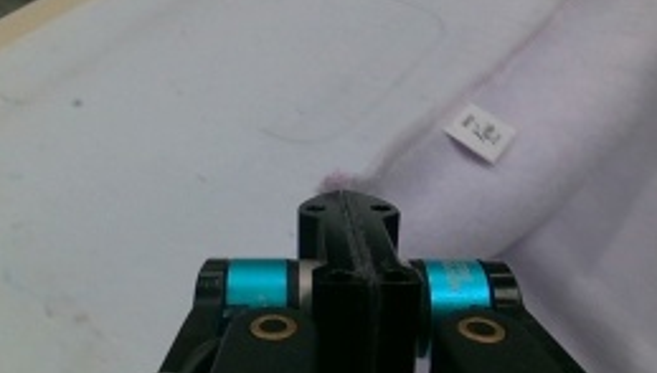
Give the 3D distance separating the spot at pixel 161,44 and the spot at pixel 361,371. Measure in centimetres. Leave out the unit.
30.3

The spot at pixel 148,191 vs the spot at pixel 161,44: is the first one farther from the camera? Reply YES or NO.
NO

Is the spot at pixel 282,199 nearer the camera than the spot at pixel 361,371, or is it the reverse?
spot at pixel 361,371

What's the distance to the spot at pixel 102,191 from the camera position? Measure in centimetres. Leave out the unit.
25.6

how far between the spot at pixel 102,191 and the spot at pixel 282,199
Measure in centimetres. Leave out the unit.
8.7

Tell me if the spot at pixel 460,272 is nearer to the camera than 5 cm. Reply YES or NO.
NO

